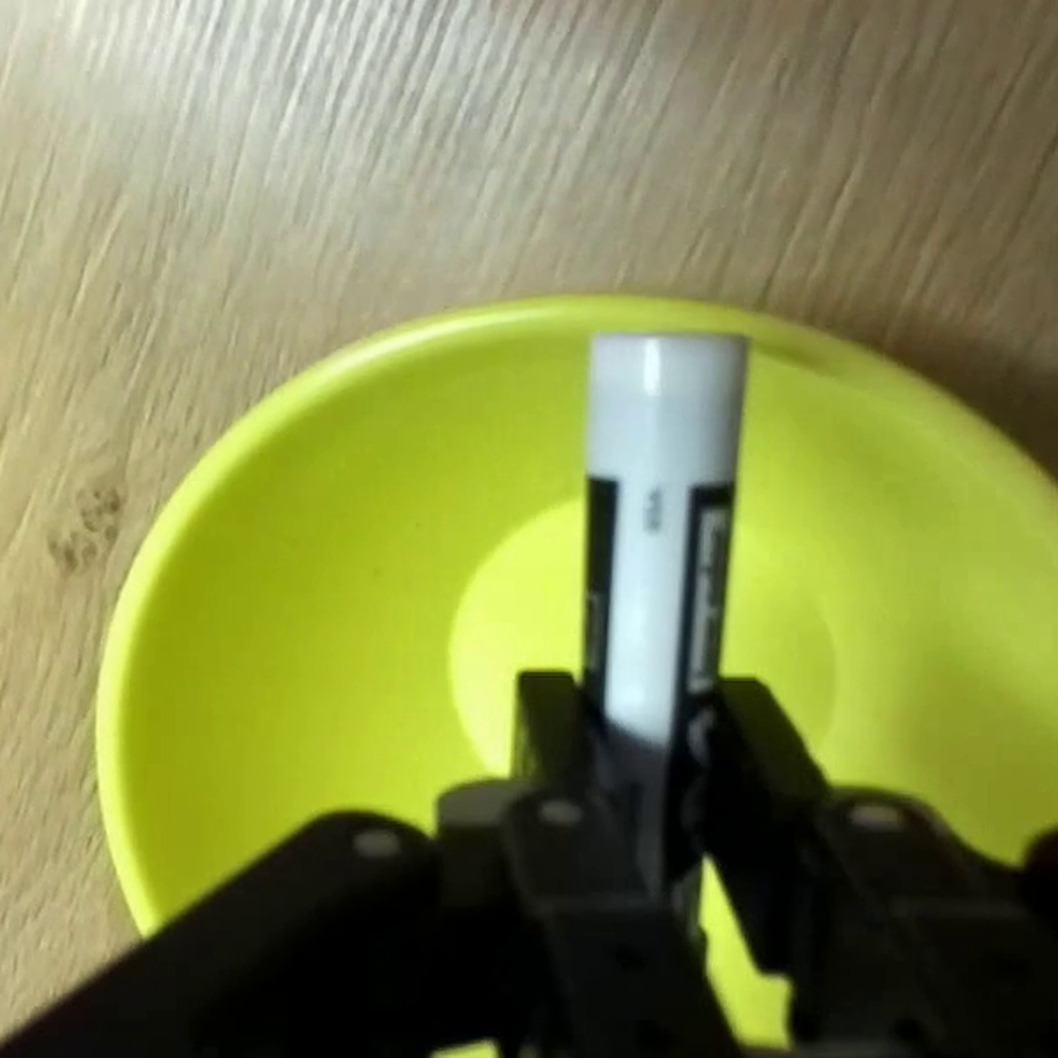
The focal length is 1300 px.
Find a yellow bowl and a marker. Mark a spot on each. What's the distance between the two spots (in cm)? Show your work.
Yellow bowl: pixel (352, 577), depth ≈ 25.6 cm
Marker: pixel (667, 374), depth ≈ 14.3 cm
Difference in the image plane ≈ 4.1 cm
Depth difference = 25.6 - 14.3 = 11.3 cm
Total distance = √(difference in the image plane² + depth difference²) = √(4.1² + 11.3²) = 12.0 cm
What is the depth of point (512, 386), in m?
0.213
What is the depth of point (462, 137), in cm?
25.1
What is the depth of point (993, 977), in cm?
9.6
